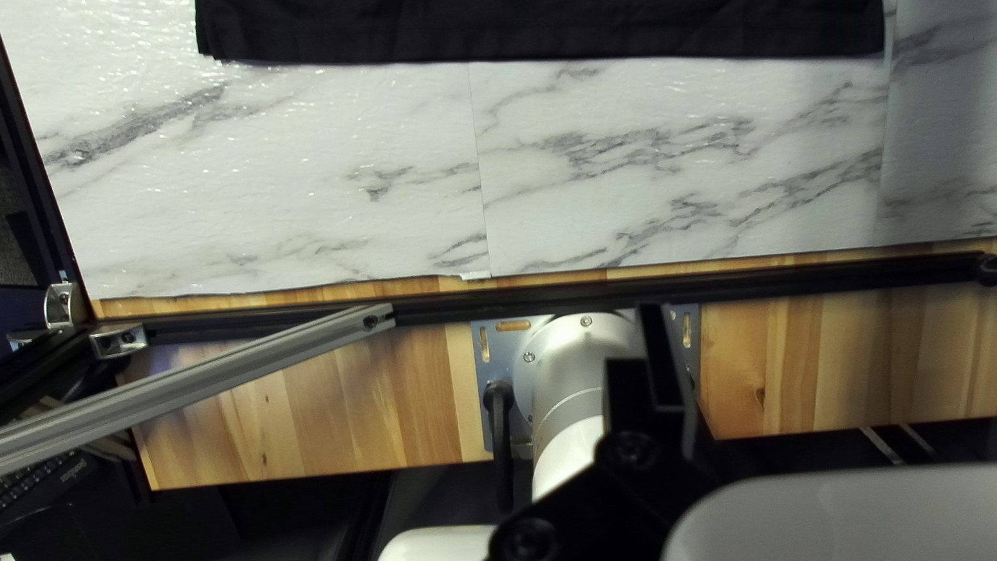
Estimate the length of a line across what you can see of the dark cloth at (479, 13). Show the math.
Actual size ≈ 47.1 cm
Edge pixels: (196, 13), (882, 13)
Apparent size = 882 − 196 = 686 px
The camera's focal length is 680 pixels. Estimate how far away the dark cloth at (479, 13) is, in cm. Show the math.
Distance = focal length × actual size / apparent size = 680 × 47.1 / 686 = 46.7 cm
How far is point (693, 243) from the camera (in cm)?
53.6
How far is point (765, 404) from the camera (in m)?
0.59
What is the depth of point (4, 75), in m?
0.46
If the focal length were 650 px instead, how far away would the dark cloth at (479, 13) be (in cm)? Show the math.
Distance = focal length × actual size / apparent size = 650 × 47.1 / 686 = 44.6 cm
